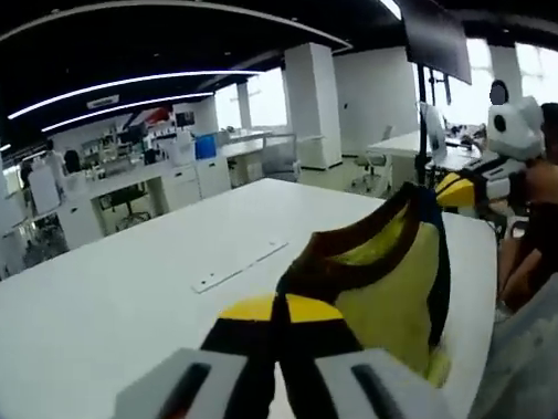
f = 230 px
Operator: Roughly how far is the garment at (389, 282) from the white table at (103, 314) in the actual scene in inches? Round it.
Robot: 24 in
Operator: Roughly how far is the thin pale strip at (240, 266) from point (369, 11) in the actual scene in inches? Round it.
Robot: 172 in
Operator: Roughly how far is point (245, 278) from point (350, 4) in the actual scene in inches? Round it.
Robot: 160 in
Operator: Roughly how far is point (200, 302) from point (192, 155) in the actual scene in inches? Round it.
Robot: 90 in
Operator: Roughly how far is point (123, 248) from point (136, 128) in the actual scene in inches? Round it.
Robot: 224 in
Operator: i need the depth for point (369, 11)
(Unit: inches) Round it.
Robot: 104 in
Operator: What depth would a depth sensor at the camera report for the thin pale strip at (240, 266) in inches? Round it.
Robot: 23 in
